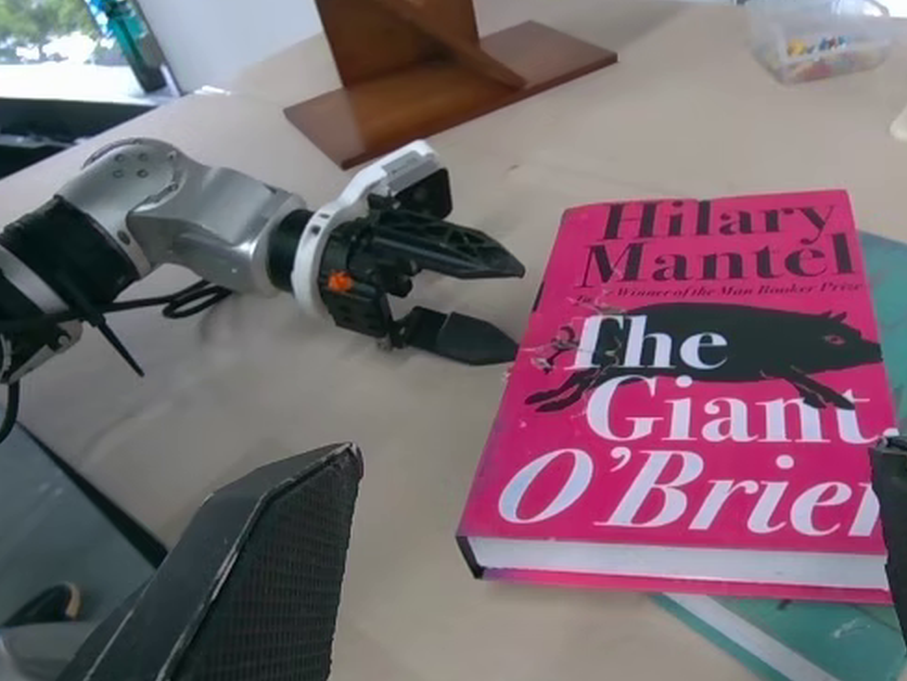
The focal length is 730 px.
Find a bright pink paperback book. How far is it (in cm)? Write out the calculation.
Position in the image: (696, 405)
Edge pixels: (506, 389), (888, 397)
Span in pixels = √((888 − 506)² + (397 − 389)²) = 382 px
Actual span ≈ 15.1 cm
Distance from the camera = focal length × actual span ÷ span in pixels = 730 × 15.1 ÷ 382 = 28.9 cm
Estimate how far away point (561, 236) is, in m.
0.392
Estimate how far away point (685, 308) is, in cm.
33.0
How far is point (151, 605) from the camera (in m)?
0.062
